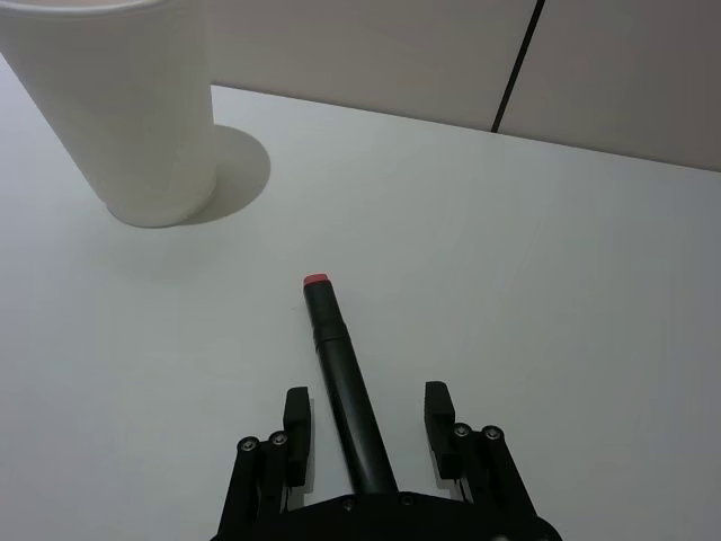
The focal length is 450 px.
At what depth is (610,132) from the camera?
0.300m

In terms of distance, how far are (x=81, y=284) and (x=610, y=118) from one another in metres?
0.336

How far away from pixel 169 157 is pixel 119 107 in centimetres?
3.4

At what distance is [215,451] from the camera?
0.189 metres

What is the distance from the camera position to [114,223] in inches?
9.97

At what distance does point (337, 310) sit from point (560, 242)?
15.3cm

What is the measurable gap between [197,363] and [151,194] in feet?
0.289

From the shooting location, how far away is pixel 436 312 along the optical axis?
0.772 feet

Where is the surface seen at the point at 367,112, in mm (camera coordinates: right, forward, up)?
(6, 313, 112)

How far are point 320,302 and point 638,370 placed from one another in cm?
16.5

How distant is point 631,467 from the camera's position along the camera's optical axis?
0.642ft

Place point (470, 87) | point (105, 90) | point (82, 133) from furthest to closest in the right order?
point (470, 87) > point (82, 133) > point (105, 90)

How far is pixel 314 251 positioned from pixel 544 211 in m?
0.147

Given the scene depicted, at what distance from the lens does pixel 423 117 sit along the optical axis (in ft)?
1.021

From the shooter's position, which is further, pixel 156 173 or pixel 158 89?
pixel 156 173

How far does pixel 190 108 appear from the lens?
196 millimetres

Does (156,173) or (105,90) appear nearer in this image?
(105,90)

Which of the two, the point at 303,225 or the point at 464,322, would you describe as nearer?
the point at 464,322

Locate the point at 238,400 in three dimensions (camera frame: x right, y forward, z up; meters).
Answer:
(-0.055, 0.202, -0.059)

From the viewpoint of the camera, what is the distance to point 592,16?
0.247 metres

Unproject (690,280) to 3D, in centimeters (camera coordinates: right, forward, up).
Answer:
(19.4, 25.8, -0.5)

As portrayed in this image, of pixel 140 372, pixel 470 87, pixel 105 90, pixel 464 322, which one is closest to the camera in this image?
pixel 105 90

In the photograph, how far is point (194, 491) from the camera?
179 mm
